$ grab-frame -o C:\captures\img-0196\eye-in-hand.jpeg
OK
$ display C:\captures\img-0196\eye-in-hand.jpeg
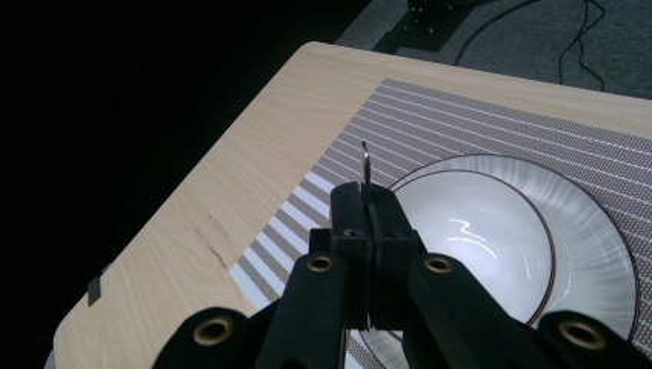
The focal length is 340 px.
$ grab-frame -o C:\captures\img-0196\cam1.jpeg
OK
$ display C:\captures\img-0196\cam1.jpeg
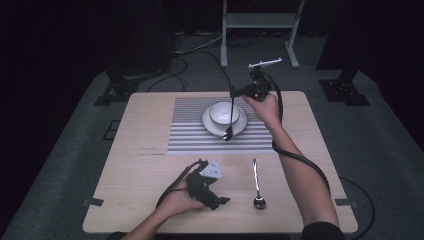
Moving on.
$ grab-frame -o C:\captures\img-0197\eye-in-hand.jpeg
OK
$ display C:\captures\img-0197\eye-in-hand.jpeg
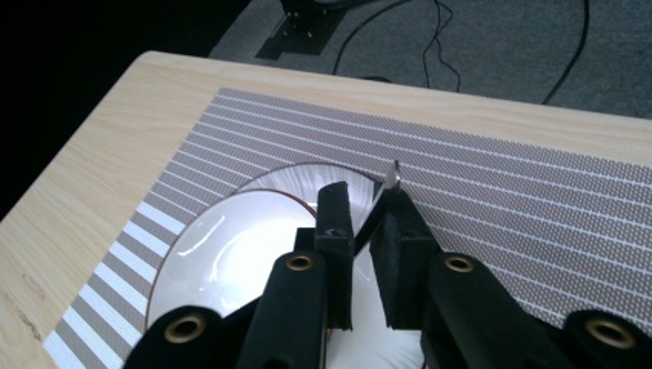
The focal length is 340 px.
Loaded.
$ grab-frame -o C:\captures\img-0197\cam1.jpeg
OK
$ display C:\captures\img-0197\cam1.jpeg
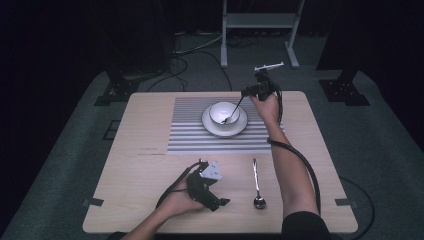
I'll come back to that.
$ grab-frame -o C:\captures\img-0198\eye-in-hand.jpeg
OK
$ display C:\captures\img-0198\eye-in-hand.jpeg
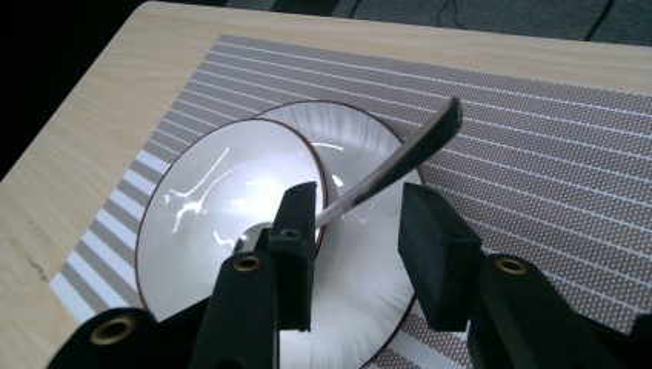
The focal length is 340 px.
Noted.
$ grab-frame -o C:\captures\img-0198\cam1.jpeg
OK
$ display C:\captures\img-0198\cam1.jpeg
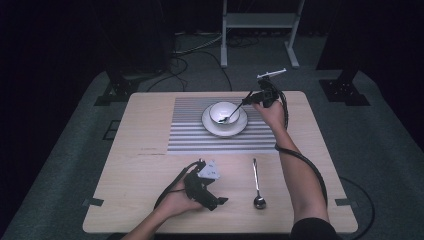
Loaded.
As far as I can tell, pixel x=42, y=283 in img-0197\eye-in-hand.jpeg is 33.7 centimeters from the camera.
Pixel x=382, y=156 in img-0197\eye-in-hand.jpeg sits 26.1 centimeters from the camera.
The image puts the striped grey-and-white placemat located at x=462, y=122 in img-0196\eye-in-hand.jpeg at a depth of 33.0 centimeters.
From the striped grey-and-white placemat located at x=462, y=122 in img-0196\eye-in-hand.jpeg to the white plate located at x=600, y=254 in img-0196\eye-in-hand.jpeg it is 16.6 centimeters.
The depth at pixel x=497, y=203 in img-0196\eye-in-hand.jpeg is 21.1 centimeters.
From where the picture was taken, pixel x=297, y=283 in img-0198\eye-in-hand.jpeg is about 7.4 centimeters away.
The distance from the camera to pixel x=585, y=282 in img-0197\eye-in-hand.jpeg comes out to 17.9 centimeters.
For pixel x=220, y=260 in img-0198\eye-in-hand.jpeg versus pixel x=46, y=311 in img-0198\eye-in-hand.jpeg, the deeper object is pixel x=46, y=311 in img-0198\eye-in-hand.jpeg.
